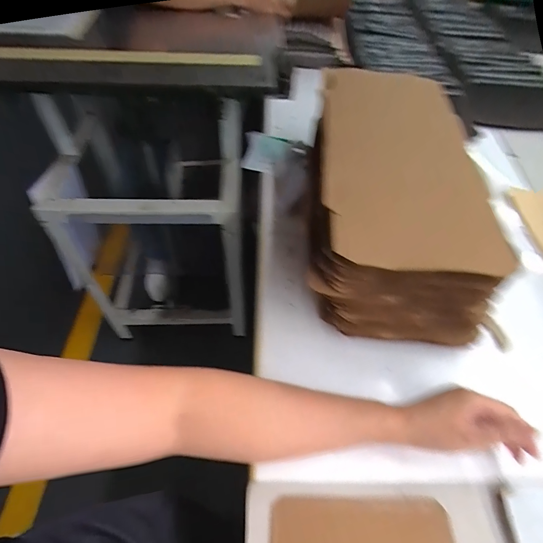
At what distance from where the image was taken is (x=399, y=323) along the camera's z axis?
1.305 ft

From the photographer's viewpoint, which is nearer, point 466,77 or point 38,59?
point 38,59

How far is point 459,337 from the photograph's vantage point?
1.366ft

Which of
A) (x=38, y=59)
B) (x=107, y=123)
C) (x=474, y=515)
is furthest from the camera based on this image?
(x=107, y=123)

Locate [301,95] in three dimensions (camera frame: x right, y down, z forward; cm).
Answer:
(5.9, -34.7, 65.9)

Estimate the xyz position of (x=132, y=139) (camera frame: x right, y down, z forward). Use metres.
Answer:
(-0.385, -0.367, 0.926)

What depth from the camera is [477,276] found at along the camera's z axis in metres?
0.338

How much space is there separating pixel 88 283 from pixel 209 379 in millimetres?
682

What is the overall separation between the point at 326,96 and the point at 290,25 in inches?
19.83

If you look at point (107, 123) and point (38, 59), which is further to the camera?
point (107, 123)

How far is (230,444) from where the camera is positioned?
323 mm

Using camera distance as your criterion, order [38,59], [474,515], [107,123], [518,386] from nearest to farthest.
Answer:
[474,515], [518,386], [38,59], [107,123]

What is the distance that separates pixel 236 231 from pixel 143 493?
0.510 meters

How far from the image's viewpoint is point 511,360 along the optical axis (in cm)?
43.8

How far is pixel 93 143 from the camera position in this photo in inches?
36.83

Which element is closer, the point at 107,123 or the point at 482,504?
the point at 482,504

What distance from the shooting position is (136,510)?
461mm

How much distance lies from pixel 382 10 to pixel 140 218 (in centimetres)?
102.1

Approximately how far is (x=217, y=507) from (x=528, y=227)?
68.5 cm

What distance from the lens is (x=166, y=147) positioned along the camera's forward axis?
1007 mm

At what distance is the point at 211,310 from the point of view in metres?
1.081

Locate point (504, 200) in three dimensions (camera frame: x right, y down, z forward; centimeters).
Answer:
(42.6, -12.9, 60.9)

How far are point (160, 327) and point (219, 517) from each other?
655 mm
